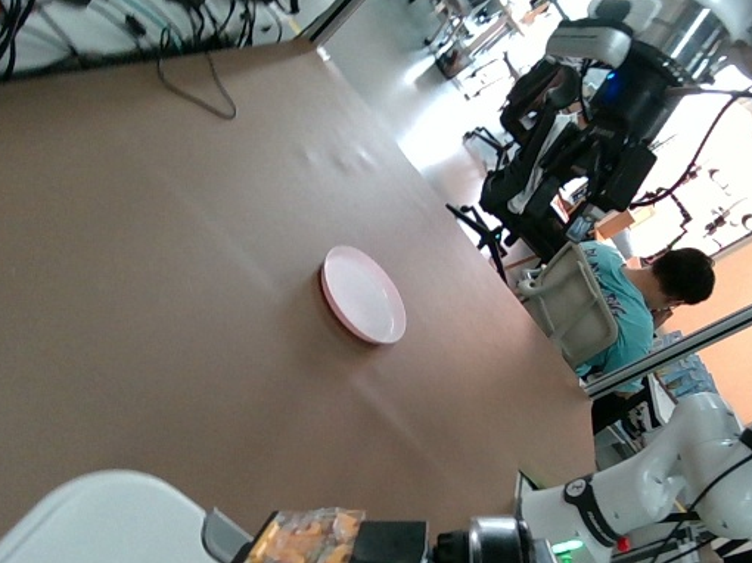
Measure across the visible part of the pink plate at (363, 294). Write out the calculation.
True span ≈ 19.3 cm
Edge pixels: (325, 259), (402, 336)
Span in the image = √((402 − 325)² + (336 − 259)²) = 109 px
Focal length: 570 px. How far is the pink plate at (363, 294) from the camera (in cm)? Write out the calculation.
Depth = focal length × true span ÷ span in the image = 570 × 19.3 ÷ 109 = 100.9 cm
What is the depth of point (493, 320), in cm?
143.2
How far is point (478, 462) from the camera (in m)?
1.048
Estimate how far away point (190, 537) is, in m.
0.397
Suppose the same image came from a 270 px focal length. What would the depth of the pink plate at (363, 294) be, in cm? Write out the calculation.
Depth = focal length × true span ÷ span in the image = 270 × 19.3 ÷ 109 = 47.8 cm
